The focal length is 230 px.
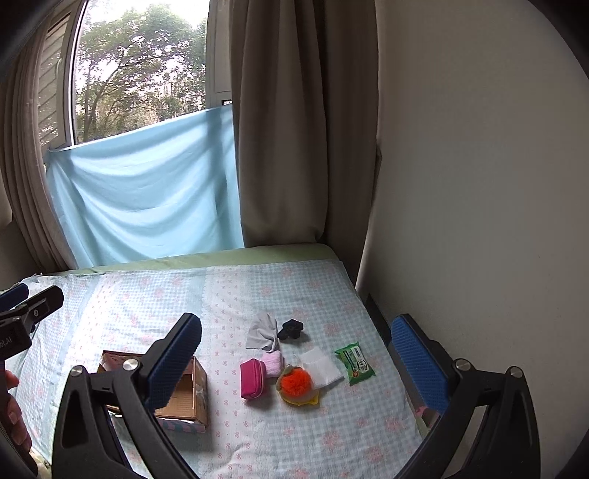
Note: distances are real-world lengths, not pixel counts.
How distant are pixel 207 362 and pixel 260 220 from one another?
0.61 metres

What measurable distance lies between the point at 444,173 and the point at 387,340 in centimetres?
67.8

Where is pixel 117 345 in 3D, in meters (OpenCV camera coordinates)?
(-0.607, 0.314, 0.539)

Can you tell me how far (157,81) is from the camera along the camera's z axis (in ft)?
2.25

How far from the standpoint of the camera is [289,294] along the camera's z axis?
773 millimetres

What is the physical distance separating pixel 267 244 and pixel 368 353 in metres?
0.66

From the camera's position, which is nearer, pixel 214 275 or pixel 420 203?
pixel 420 203

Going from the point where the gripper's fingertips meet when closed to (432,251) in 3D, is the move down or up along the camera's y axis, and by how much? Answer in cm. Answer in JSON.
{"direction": "up", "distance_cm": 3.8}

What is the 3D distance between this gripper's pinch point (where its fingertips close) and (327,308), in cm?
61.7

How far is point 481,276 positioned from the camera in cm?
40.3

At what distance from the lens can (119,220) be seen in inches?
38.31

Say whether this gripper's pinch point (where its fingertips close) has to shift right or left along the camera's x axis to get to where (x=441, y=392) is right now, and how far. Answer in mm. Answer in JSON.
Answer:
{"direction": "right", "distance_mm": 54}

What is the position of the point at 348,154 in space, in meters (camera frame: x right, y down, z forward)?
(0.207, -0.384, 0.818)

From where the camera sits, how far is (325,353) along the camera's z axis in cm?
58.5

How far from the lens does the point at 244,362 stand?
56.5 cm

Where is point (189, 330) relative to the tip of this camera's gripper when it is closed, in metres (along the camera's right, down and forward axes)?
(-0.053, 0.001, -0.033)

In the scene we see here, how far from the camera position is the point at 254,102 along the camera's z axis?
662 millimetres

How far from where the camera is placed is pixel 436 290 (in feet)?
1.88

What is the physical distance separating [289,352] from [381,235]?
0.57 meters

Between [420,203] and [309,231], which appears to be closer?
[420,203]

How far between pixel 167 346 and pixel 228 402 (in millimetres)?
525

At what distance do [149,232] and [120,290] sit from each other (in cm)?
42.2

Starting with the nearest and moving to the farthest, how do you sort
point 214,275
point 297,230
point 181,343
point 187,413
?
1. point 181,343
2. point 187,413
3. point 214,275
4. point 297,230

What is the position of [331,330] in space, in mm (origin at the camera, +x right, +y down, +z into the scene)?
(105, 236, 650)

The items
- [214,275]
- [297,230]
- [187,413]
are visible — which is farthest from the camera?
[297,230]

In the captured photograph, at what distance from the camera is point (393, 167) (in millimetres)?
717

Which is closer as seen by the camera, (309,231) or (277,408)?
(277,408)
